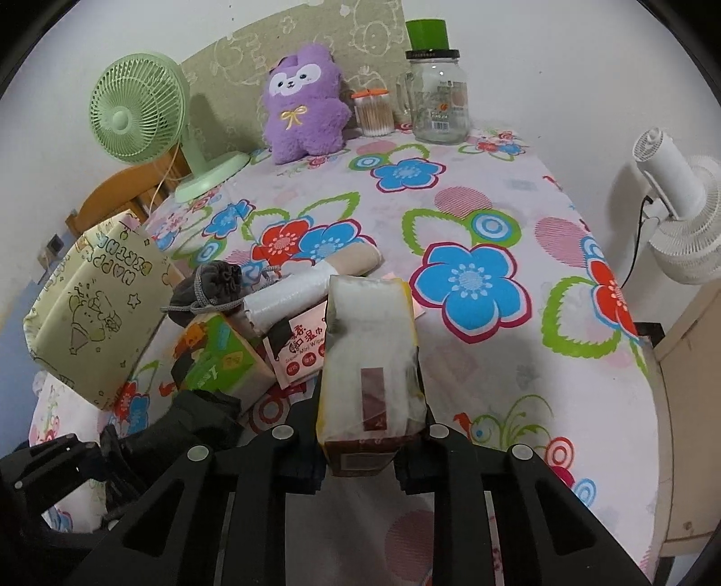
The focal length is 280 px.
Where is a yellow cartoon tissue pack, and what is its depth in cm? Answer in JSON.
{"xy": [371, 408], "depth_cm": 7.2}
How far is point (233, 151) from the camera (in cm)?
47.4
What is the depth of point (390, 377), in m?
0.078
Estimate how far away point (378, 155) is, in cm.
32.9
